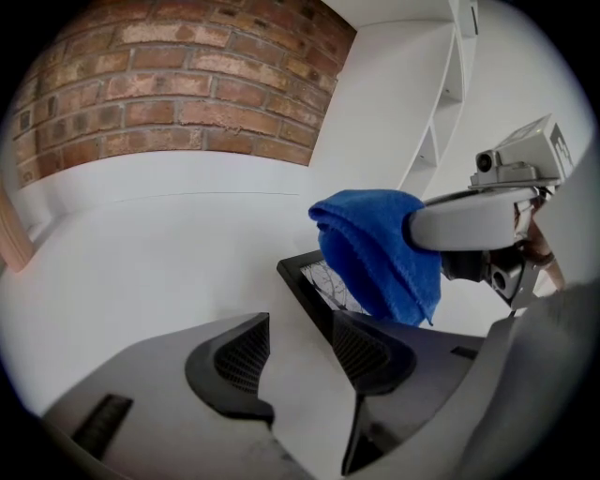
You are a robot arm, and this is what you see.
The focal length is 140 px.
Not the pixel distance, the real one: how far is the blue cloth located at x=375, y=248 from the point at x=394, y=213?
0.028 m
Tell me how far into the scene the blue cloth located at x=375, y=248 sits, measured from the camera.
0.080 m
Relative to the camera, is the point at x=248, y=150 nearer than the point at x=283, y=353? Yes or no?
No
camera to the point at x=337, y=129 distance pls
0.257 m
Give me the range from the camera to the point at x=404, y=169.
0.180 m
